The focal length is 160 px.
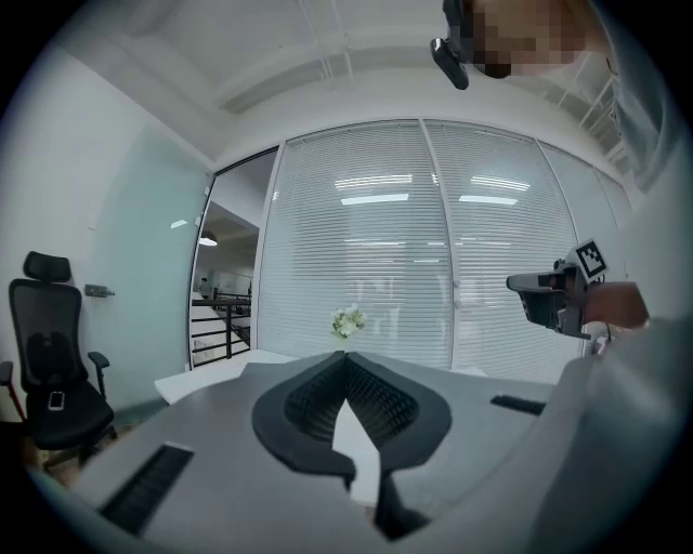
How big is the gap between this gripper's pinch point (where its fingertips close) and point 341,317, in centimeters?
45.8

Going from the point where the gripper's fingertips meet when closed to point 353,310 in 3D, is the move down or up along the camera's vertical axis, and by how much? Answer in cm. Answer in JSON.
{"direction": "down", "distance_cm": 6.3}

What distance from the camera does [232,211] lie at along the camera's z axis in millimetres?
1728

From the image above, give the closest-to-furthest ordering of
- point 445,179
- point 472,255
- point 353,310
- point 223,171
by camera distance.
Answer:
1. point 353,310
2. point 472,255
3. point 445,179
4. point 223,171

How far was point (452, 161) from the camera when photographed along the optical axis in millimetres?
835

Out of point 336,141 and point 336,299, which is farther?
point 336,141

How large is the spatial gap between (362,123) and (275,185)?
83.7cm

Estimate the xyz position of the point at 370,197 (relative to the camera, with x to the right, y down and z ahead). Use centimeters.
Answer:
(14.7, -46.9, 91.5)

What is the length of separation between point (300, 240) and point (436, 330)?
0.902 meters

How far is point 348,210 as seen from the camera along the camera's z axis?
3.051 ft

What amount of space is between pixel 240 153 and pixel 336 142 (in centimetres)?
101.4

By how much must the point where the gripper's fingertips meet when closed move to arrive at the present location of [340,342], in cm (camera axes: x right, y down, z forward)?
(-2.9, 19.0, 46.1)

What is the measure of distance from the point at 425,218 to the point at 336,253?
1.759ft

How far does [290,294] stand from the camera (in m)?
0.908

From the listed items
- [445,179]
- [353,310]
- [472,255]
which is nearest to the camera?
[353,310]

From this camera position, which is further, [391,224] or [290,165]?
[290,165]

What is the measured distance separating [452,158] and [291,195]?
1.120 m

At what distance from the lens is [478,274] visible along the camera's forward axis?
721 millimetres

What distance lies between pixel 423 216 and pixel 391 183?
0.294 metres

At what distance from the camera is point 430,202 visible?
0.834 meters

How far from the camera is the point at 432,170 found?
2.810ft

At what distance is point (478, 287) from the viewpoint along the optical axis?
71.1 centimetres

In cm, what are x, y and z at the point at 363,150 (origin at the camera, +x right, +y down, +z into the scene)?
(12.1, -88.6, 98.8)

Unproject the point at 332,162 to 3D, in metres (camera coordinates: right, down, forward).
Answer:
(-0.093, -0.800, 1.018)

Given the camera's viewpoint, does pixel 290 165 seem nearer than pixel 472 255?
No

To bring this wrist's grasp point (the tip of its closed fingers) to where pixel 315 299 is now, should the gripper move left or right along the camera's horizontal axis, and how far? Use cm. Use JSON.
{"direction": "left", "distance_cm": 17.5}

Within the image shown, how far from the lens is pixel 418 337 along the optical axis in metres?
0.746
